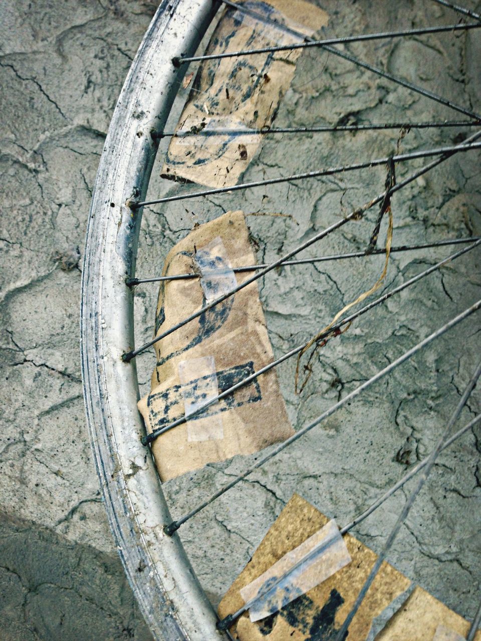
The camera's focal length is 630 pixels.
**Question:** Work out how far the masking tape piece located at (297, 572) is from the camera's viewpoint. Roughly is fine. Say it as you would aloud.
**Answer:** Thirty-three centimetres.

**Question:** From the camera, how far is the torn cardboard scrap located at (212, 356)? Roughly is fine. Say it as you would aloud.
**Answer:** Thirty-five centimetres.

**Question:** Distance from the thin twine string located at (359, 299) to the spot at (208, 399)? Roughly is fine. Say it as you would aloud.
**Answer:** Ten centimetres.

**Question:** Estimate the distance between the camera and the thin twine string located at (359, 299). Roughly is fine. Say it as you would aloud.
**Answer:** Thirty-five centimetres.

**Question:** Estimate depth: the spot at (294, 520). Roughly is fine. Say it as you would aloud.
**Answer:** Thirty-three centimetres.

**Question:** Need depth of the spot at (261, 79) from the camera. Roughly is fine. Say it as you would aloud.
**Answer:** Thirty-nine centimetres.

